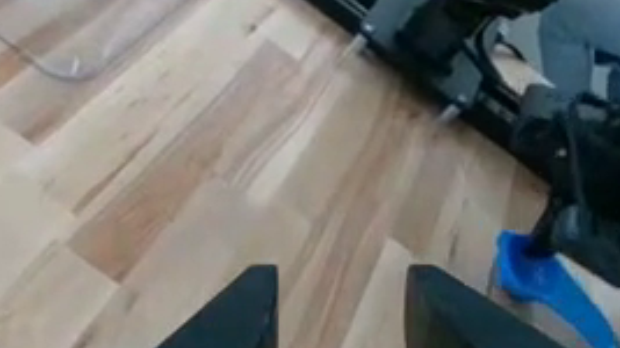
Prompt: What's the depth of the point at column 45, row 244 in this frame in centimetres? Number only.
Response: 40.8

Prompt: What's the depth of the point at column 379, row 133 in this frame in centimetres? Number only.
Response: 63.4

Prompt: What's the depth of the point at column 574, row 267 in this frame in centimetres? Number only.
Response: 66.3

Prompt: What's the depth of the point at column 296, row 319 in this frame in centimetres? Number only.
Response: 46.8

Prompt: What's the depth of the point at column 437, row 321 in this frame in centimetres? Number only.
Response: 8.9

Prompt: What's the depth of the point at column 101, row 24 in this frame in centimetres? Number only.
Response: 53.6

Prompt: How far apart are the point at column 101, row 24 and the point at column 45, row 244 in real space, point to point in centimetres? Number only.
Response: 19.5

